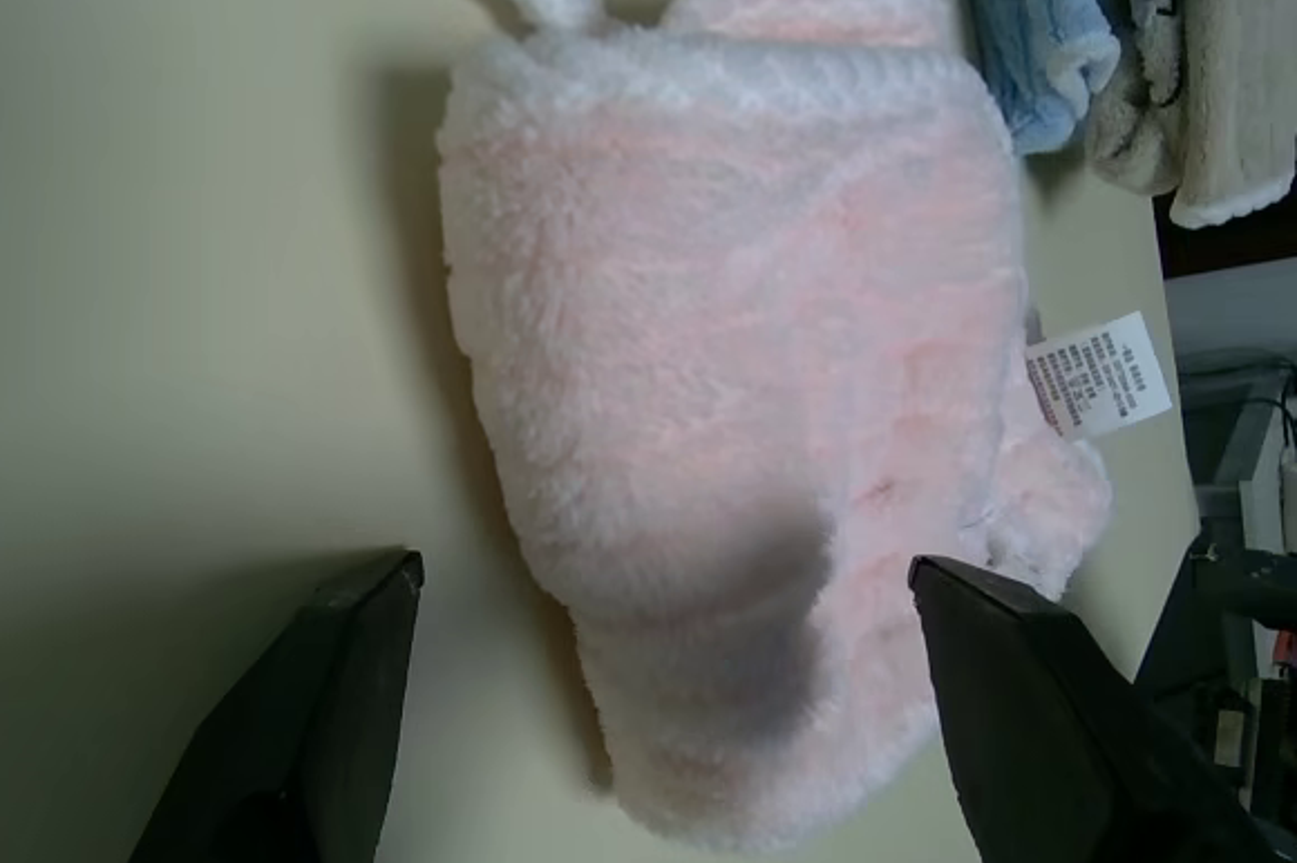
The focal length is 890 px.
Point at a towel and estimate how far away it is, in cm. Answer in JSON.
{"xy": [739, 390], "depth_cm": 13.1}
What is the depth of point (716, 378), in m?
0.129
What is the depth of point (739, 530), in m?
0.133
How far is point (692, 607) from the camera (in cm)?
13.1
